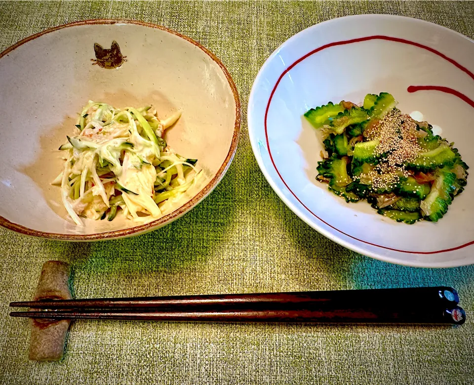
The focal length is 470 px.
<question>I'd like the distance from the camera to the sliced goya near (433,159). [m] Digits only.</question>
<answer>0.244</answer>
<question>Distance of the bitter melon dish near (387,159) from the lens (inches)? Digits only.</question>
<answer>9.6</answer>
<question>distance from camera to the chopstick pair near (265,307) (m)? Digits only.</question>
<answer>0.230</answer>
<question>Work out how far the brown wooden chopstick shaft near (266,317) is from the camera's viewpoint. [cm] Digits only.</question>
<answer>22.8</answer>
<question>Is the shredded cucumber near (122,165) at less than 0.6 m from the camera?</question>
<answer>Yes</answer>
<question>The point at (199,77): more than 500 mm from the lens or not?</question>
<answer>No</answer>
